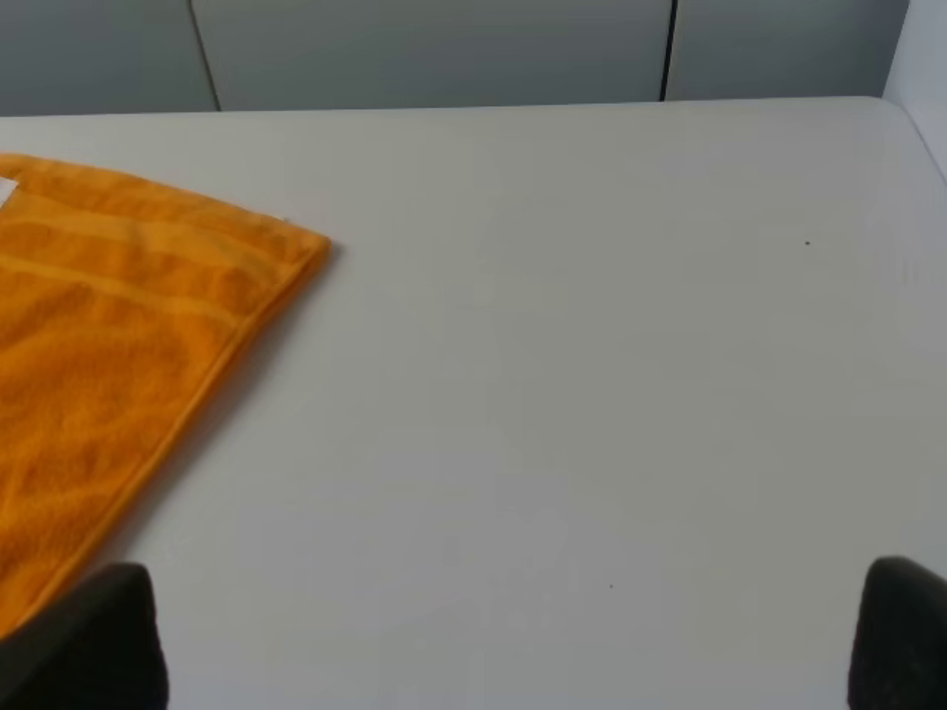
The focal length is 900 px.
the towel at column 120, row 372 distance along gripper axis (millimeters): 340
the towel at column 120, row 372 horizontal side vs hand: left
